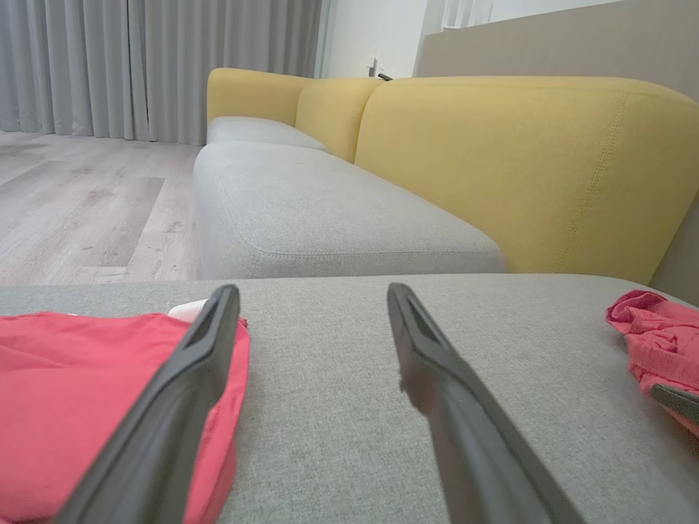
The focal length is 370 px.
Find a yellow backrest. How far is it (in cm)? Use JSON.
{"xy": [559, 159], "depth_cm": 69.4}
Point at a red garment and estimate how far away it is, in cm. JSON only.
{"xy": [17, 388], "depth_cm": 18.1}
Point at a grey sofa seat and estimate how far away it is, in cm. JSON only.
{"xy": [301, 216], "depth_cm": 67.3}
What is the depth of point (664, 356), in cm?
25.7
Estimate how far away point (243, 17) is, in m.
3.067
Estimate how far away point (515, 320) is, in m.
0.370
